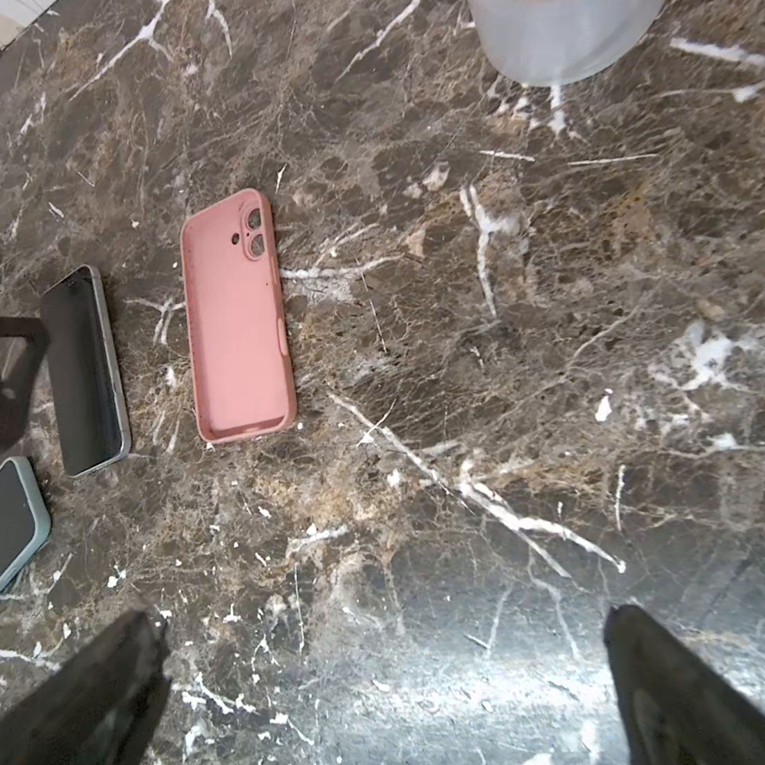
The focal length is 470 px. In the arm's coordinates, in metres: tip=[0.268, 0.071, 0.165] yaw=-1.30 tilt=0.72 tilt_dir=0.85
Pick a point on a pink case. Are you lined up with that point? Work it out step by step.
Pink case: at (231, 281)
Spot straight below the gripper: (510, 507)
Offset right in the image ≈ -0.177 m
Offset up in the image ≈ 0.128 m
Image right, in the arm's axes = (cos(yaw), sin(yaw)) = (cos(-1.30), sin(-1.30)) = (0.267, -0.964)
Image up, in the arm's axes = (-sin(yaw), cos(yaw)) = (0.964, 0.267)
Move = offset right × image right + offset up × image up = -0.177 × (0.267, -0.964) + 0.128 × (0.964, 0.267) = (0.076, 0.205) m
New position = tip + move = (0.268, 0.071) + (0.076, 0.205) = (0.344, 0.276) m
Length of the move = √(0.076² + 0.205²) = 0.219 m
Lined up (within 0.02 m)? 0.219 ≥ 0.02, so no
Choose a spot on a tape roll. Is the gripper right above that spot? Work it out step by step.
Tape roll: at (552, 40)
Spot straight below the gripper: (510, 507)
Offset right in the image ≈ 0.031 m
Offset up in the image ≈ 0.203 m
Image right, in the arm's axes = (cos(yaw), sin(yaw)) = (cos(-1.30), sin(-1.30)) = (0.267, -0.964)
Image up, in the arm's axes = (-sin(yaw), cos(yaw)) = (0.964, 0.267)
Move = offset right × image right + offset up × image up = 0.031 × (0.267, -0.964) + 0.203 × (0.964, 0.267) = (0.204, 0.024) m
New position = tip + move = (0.268, 0.071) + (0.204, 0.024) = (0.472, 0.095) m
Length of the move = √(0.204² + 0.024²) = 0.205 m
Lined up (within 0.02 m)? 0.205 ≥ 0.02, so no
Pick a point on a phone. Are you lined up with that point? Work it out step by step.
Phone: at (92, 427)
Spot straight below the gripper: (510, 507)
Offset right in the image ≈ -0.304 m
Offset up in the image ≈ 0.037 m
Image right, in the arm's axes = (cos(yaw), sin(yaw)) = (cos(-1.30), sin(-1.30)) = (0.267, -0.964)
Image up, in the arm's axes = (-sin(yaw), cos(yaw)) = (0.964, 0.267)
Move = offset right × image right + offset up × image up = -0.304 × (0.267, -0.964) + 0.037 × (0.964, 0.267) = (-0.046, 0.303) m
New position = tip + move = (0.268, 0.071) + (-0.046, 0.303) = (0.222, 0.374) m
Length of the move = √((-0.046)² + 0.303²) = 0.306 m
Lined up (within 0.02 m)? 0.306 ≥ 0.02, so no
